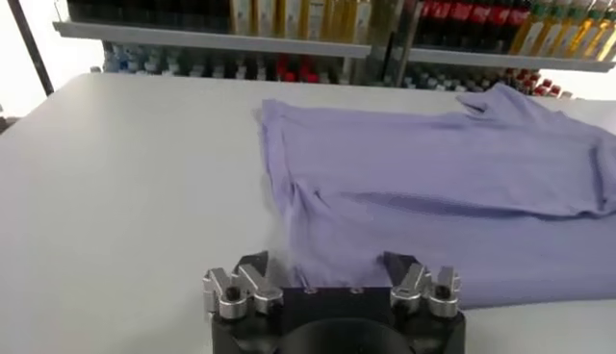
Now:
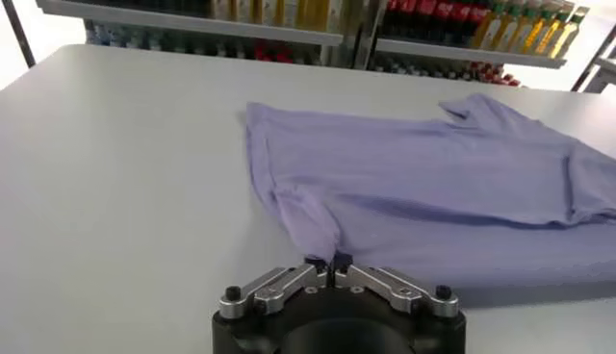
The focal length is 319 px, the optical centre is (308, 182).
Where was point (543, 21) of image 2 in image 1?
[591, 21]
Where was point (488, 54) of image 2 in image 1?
[528, 60]
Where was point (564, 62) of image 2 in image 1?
[613, 64]
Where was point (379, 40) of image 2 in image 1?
[411, 50]
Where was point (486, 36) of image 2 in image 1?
[526, 40]
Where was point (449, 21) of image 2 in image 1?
[487, 26]
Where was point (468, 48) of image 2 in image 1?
[506, 54]
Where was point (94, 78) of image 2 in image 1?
[107, 113]
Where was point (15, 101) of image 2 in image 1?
[14, 148]
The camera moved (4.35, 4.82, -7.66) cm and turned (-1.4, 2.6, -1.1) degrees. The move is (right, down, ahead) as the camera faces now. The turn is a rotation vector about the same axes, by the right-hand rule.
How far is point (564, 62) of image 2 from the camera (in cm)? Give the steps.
Same point in image 1: (613, 64)
Lens distortion: small
Corrected for the turn = (613, 64) rotated by (1.4, -2.6, 1.1) degrees = (591, 66)
Parallax in x = 591 - 564 = 27 px
Pixels from centre = 591 - 308 = 283 px
Depth = (focal length · move right - pixels from centre · move ahead) / parallax = (319 · 4.35 - 283 · (-7.66)) / 27 = (1387.65 - (-2167.78)) / 27 = 3555.43 / 27 = 131.7 cm
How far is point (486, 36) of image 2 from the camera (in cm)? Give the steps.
Same point in image 1: (526, 40)
Lens distortion: small
Corrected for the turn = (526, 40) rotated by (1.4, -2.6, 1.1) degrees = (510, 39)
Parallax in x = 510 - 486 = 24 px
Pixels from centre = 510 - 308 = 202 px
Depth = (focal length · move right - pixels from centre · move ahead) / parallax = (319 · 4.35 - 202 · (-7.66)) / 24 = (1387.65 - (-1547.32)) / 24 = 2934.97 / 24 = 122.3 cm
